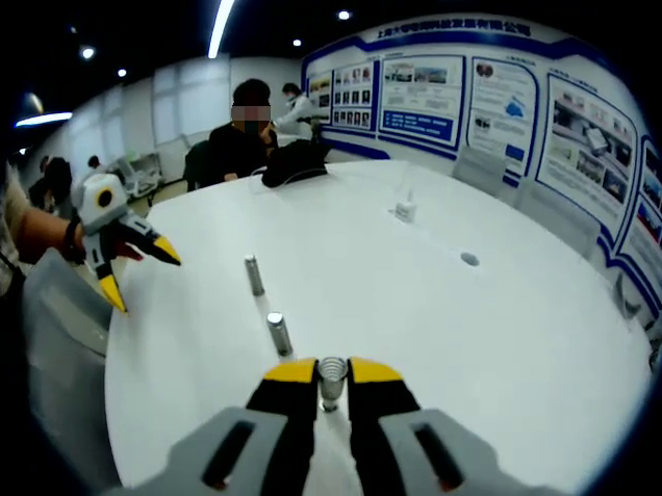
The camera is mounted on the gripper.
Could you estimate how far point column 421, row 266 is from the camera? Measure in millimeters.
Roughly 322 millimeters
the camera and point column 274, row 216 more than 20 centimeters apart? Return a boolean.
True
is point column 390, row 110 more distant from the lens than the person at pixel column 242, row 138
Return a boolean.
True
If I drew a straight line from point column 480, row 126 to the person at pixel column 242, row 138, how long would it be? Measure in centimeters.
Roughly 195.0 centimeters
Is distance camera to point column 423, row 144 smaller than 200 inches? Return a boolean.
True
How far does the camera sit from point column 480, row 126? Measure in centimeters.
Roughly 142.6 centimeters
